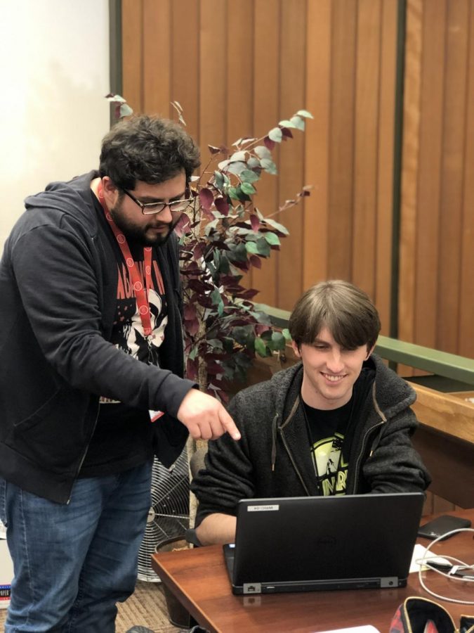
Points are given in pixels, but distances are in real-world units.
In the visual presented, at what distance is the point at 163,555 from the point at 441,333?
3562 millimetres

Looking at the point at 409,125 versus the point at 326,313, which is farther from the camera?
the point at 409,125

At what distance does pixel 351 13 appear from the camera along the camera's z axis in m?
4.54

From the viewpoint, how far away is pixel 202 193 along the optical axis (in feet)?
8.81

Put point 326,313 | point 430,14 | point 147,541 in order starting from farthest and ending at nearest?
point 430,14 → point 147,541 → point 326,313

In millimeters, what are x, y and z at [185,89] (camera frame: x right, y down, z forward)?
(-266, -1158, 4289)

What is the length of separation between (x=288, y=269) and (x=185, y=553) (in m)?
3.12

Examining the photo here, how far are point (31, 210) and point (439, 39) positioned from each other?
11.9 feet

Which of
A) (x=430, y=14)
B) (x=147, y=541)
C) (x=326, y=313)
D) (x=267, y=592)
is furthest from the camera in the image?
(x=430, y=14)

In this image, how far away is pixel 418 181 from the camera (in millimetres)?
4785

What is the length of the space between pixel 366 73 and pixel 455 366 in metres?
2.59

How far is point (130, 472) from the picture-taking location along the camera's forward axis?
1.94 m

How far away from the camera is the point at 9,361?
5.65ft

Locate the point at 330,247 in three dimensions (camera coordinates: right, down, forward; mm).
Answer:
(521, -382, 4680)

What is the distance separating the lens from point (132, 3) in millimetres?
4066

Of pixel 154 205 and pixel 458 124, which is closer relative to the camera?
pixel 154 205

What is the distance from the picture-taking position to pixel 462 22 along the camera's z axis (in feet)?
15.5

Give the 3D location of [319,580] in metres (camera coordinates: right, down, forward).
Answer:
(0.15, 0.46, 1.47)

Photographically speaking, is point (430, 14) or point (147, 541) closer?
point (147, 541)

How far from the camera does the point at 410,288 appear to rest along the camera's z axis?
482 centimetres

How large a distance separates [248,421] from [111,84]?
2.71 metres

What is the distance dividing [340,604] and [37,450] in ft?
2.28

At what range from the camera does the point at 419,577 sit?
1521 mm
